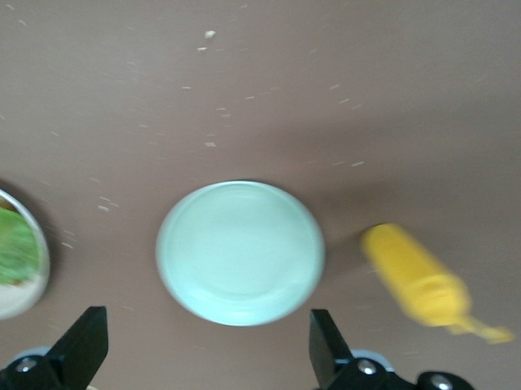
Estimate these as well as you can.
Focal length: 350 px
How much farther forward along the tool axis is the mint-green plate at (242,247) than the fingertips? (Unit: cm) about 28.5 centimeters
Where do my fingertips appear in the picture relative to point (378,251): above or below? below
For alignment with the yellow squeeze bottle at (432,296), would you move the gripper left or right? right
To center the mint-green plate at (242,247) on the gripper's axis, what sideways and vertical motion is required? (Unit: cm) right by 2.3 centimeters / down by 4.8 centimeters
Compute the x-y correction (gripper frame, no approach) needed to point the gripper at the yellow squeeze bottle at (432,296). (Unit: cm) right by 17.9 centimeters / down by 4.5 centimeters
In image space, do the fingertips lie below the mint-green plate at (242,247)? yes
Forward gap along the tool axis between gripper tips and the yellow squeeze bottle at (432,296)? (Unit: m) about 0.123 meters
